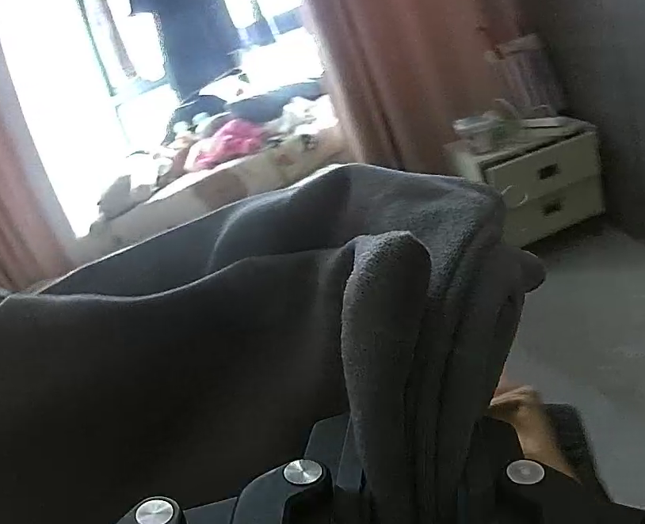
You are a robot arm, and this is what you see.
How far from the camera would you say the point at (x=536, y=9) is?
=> Approximately 5.0 feet.
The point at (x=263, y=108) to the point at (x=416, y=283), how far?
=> Best guess: 6.4 feet.
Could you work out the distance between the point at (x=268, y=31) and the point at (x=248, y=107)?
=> Around 1.4 feet.
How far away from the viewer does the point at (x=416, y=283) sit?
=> Somewhere near 0.3 feet.
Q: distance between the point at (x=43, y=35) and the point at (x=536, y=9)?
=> roughly 6.6 feet
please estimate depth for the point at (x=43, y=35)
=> Roughly 5.9 feet from the viewpoint.
